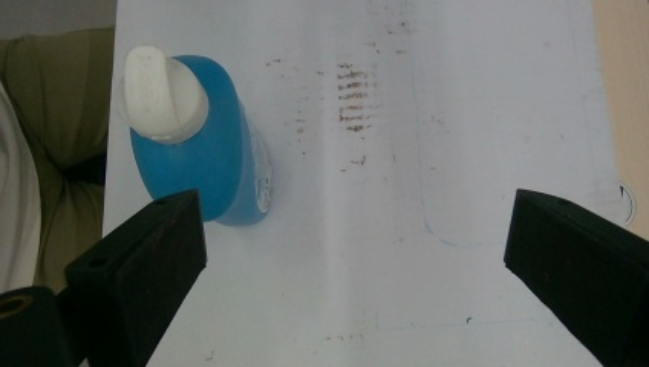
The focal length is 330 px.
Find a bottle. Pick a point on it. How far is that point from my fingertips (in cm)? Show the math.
Where the fingertips would meet: pixel (350, 202), depth ≈ 11.2 cm
Bottle: pixel (199, 149), depth ≈ 14.8 cm
Ahead = object depth − fingertip depth = 14.8 − 11.2 = 3.6 cm
Right of the fingertips ≈ -6.4 cm
Down from the fingertips ≈ -2.2 cm
Distance = √(ahead² + right² + down²) = √(3.6² + (-6.4)² + (-2.2)²) = 7.7 cm
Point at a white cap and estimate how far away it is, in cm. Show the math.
Pixel: (163, 107)
Edge pixels: (138, 133), (181, 63)
Size in pixels = √((181 − 138)² + (133 − 63)²) = 82 px
True size ≈ 3.2 cm
Distance from the camera = focal length × true size / size in pixels = 330 × 3.2 / 82 = 12.9 cm
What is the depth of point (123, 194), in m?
0.31
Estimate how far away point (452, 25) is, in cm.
34.9
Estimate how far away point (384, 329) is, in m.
0.30
